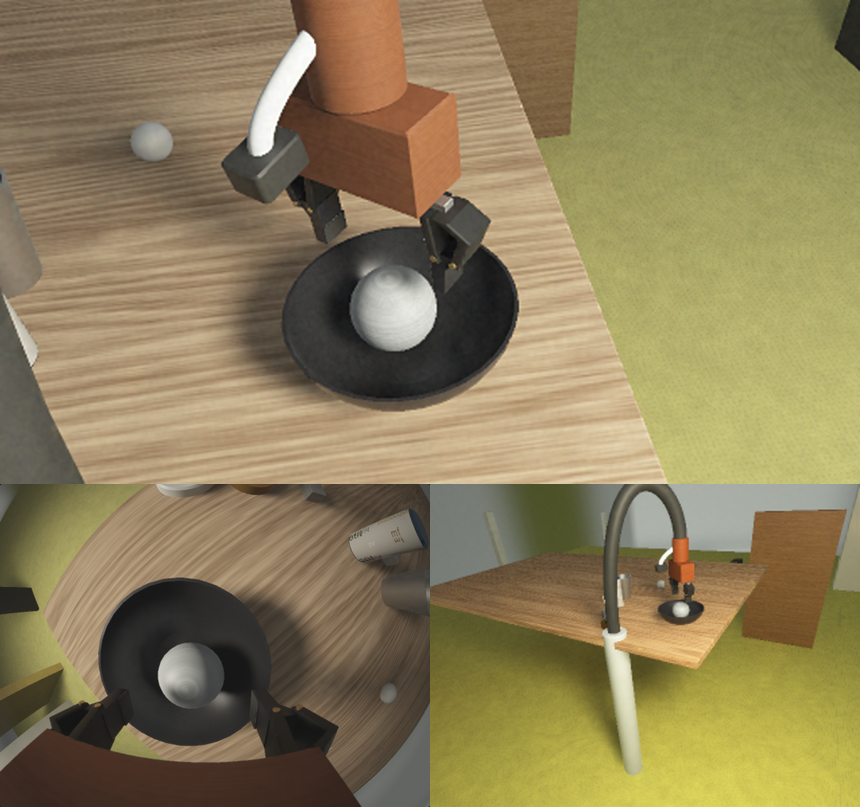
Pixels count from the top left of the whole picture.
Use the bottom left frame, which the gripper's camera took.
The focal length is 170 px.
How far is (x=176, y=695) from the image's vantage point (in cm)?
13.6

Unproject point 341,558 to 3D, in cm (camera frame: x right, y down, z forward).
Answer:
(19.2, -13.2, 17.7)

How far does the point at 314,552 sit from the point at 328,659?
0.155 metres

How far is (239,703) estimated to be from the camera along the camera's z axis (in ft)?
0.592

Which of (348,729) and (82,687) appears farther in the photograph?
(82,687)

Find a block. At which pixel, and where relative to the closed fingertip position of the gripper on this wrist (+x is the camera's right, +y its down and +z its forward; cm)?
(313, 493), offset (16.1, -26.3, 1.8)

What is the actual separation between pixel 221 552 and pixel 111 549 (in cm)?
15.3

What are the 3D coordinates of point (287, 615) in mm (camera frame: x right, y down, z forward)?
(91, -38, 194)

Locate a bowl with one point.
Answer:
(171, 625)

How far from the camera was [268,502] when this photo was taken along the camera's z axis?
0.163 meters

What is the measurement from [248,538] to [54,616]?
12.78 inches

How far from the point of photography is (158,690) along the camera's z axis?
201mm

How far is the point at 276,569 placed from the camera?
0.183m

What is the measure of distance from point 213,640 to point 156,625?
0.225 feet

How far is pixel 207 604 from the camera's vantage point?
0.544 ft

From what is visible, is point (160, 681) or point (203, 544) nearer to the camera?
point (160, 681)

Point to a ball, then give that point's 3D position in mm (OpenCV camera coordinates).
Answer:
[191, 675], at (-19, 24, 133)

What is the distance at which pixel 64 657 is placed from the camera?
0.946 metres

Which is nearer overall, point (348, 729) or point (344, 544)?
point (344, 544)

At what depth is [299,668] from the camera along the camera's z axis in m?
0.208
